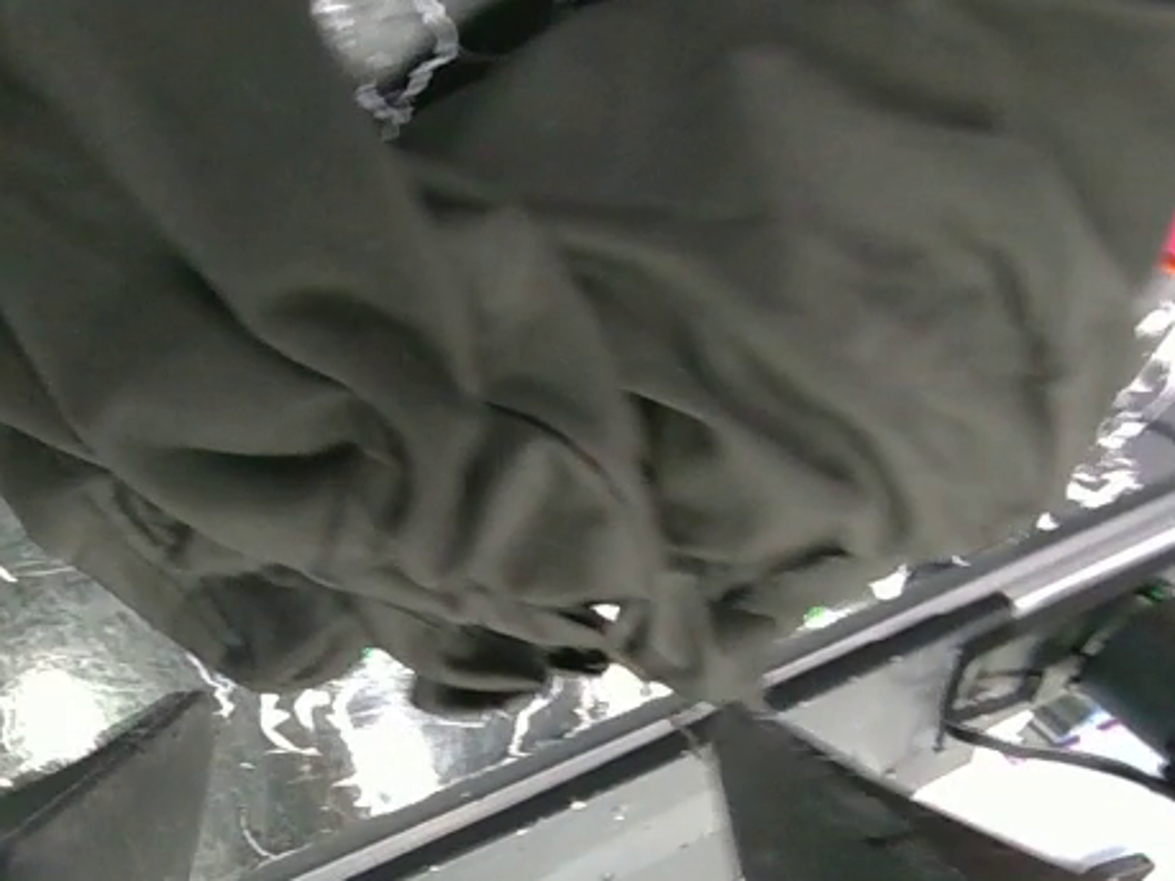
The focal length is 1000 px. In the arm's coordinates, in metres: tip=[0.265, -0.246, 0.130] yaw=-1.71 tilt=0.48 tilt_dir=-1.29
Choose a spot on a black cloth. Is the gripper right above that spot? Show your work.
Black cloth: pixel (723, 311)
Going straight down, the gripper lands at: (370, 551)
Offset right in the image ≈ 0.078 m
Offset up in the image ≈ 0.028 m
Image right, in the arm's axes = (cos(yaw), sin(yaw)) = (cos(-1.71), sin(-1.71)) = (-0.139, -0.990)
Image up, in the arm's axes = (-sin(yaw), cos(yaw)) = (0.990, -0.139)
Move = offset right · image right + offset up · image up = 0.078 · (-0.139, -0.990) + 0.028 · (0.990, -0.139) = (0.017, -0.081) m
New position = tip + move = (0.265, -0.246) + (0.017, -0.081) = (0.282, -0.327) m
Distance to move = √(0.017² + (-0.081)²) = 0.083 m
Lined up (within 0.02 m)? 0.083 ≥ 0.02, so no
